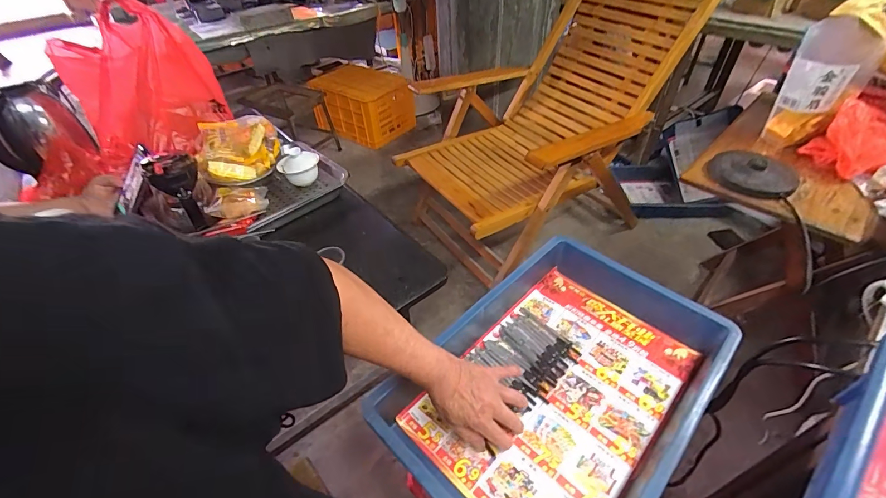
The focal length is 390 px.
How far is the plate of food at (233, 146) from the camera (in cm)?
80.0
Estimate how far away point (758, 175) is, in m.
0.740
